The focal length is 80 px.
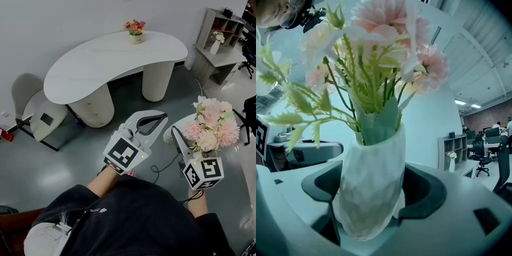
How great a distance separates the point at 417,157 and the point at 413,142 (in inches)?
10.06

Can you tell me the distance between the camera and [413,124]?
1243mm

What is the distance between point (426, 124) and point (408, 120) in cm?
35.7

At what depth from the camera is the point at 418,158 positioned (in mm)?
1169

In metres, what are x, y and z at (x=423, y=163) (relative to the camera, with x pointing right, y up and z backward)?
(0.685, -0.592, -1.168)

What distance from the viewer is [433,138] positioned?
1.255 metres

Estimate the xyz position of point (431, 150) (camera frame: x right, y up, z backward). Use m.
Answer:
(0.836, -0.395, -1.217)

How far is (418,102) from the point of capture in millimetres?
1322

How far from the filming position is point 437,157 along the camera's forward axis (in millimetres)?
1215

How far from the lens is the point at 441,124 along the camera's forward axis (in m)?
1.323

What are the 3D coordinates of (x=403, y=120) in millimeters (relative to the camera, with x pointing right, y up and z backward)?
(324, 118, -1230)

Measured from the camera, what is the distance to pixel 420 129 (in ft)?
4.091

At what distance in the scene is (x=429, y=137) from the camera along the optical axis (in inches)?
49.15

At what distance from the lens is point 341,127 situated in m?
1.143
